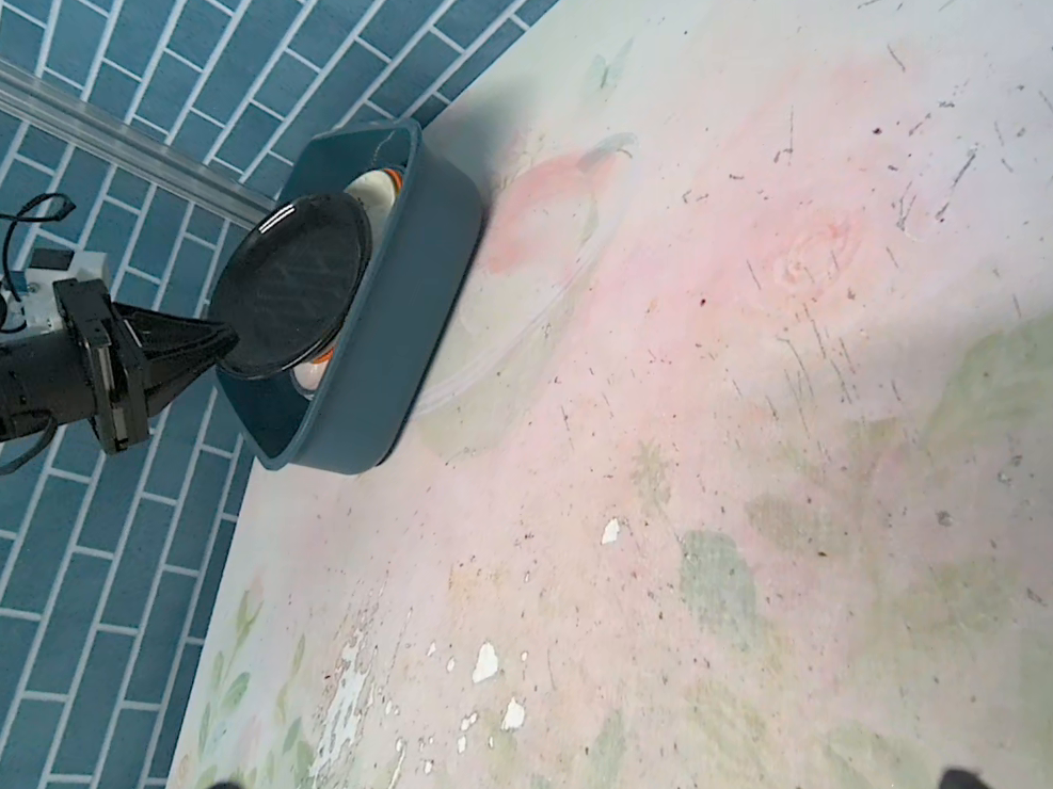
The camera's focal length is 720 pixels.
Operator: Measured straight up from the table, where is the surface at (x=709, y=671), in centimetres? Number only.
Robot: 0.0
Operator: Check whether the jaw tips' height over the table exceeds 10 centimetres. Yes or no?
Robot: Yes
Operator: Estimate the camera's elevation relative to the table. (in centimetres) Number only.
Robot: 22.6
